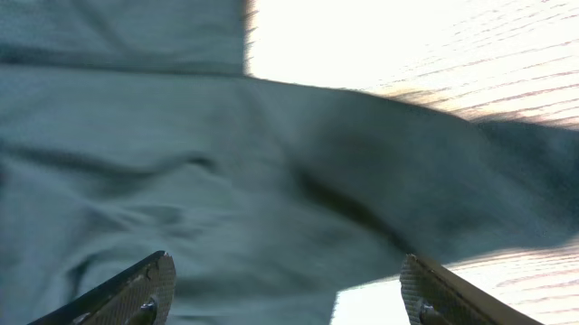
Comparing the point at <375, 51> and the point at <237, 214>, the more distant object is the point at <237, 214>.
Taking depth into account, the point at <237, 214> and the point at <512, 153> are 8.0 inches apart.
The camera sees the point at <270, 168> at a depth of 9.1 inches.
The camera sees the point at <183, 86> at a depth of 8.9 inches.
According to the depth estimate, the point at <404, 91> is 7.8 inches from the camera.
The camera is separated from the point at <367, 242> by 9.0 inches.
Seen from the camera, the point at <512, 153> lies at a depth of 7.6 inches.
